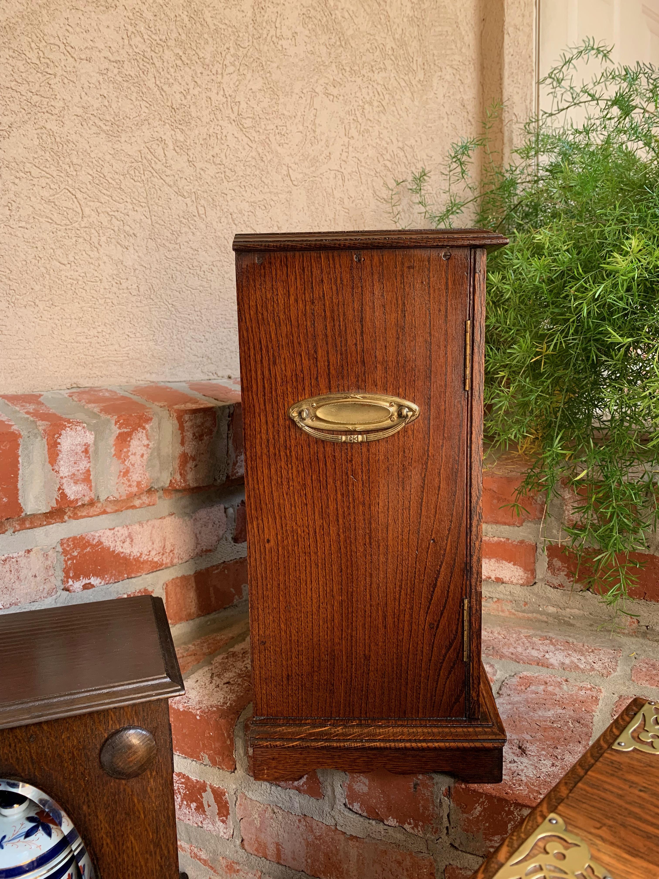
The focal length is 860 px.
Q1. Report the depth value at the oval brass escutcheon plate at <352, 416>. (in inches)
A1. ~27.8 in

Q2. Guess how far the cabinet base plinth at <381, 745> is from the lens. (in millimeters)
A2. ~733 mm

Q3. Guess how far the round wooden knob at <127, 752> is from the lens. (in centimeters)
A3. ~67.6 cm

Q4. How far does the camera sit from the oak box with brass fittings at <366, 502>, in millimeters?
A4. ~720 mm

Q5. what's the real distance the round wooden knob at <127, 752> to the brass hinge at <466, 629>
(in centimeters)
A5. ~29.3 cm

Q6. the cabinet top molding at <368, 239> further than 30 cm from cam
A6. yes

